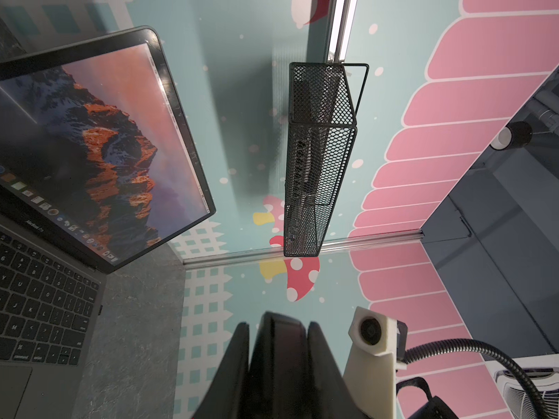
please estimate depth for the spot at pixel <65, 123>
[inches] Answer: about 8.5 in
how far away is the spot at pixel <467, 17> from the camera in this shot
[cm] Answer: about 39.3 cm
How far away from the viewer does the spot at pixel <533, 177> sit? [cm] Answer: about 193.5 cm
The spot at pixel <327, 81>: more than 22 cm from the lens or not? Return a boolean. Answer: true
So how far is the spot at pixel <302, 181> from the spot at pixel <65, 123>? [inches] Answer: about 11.2 in
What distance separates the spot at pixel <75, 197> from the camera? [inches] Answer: about 10.7 in
